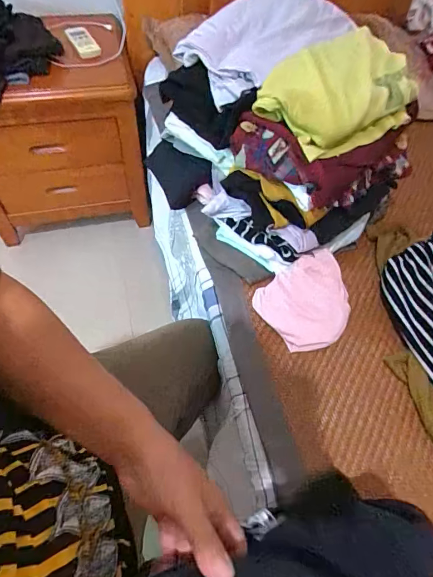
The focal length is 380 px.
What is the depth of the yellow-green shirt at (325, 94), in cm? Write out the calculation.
Edge pixels: (255, 114), (404, 55)
Actual size ≈ 21.2 cm
Size in the image = √((404 − 255)² + (114 − 55)²) = 160 px
Depth = focal length × actual size / size in the image = 380 × 21.2 / 160 = 50.4 cm
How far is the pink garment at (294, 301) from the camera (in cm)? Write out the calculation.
Edge pixels: (260, 317), (336, 260)
Actual size ≈ 14.5 cm
Size in the image = √((336 − 260)² + (317 − 260)²) = 95 px
Depth = focal length × actual size / size in the image = 380 × 14.5 / 95 = 58.0 cm
